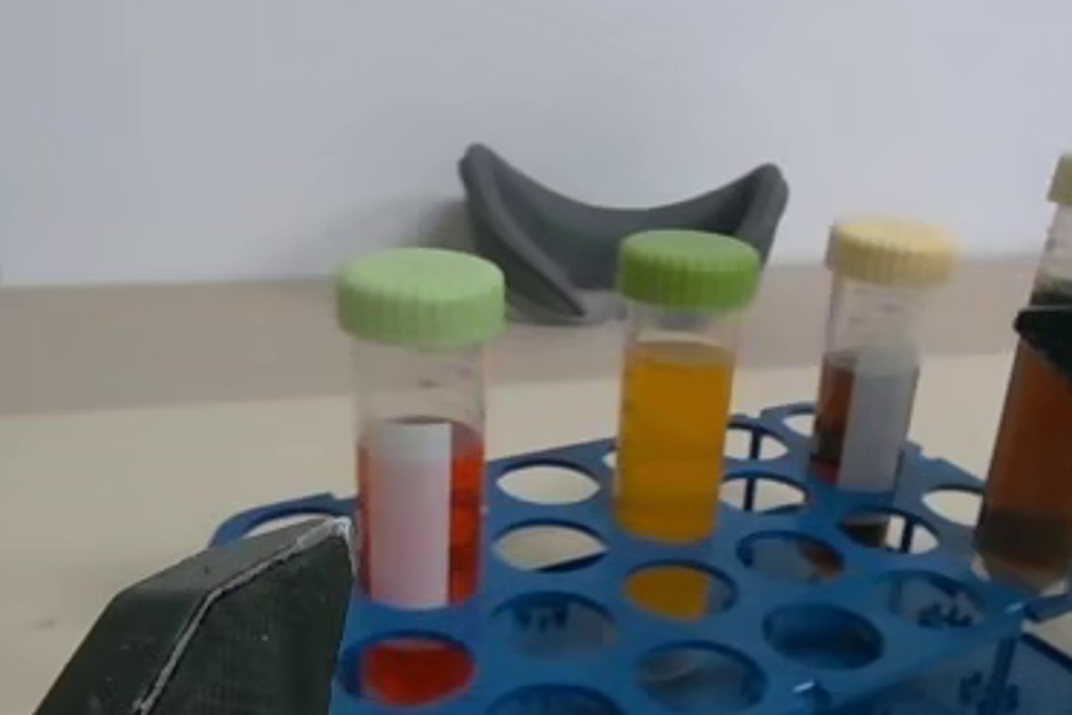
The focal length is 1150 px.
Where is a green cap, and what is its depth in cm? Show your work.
Position in the image: (427, 298)
Edges: (338, 298), (502, 298)
Apparent size = 502 - 338 = 164 px
Physical size ≈ 3.3 cm
Depth = focal length · physical size / apparent size = 1150 · 3.3 / 164 = 23.1 cm
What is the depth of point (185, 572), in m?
0.079
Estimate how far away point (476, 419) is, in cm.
24.4
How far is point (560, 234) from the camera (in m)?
0.657
